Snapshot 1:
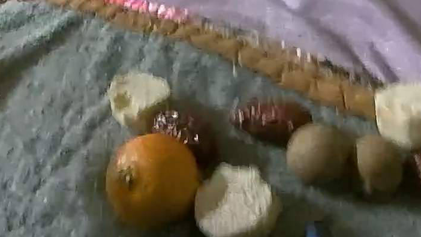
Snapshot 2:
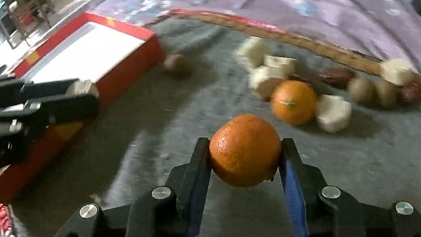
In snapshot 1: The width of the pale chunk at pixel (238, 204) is 0.026 m.
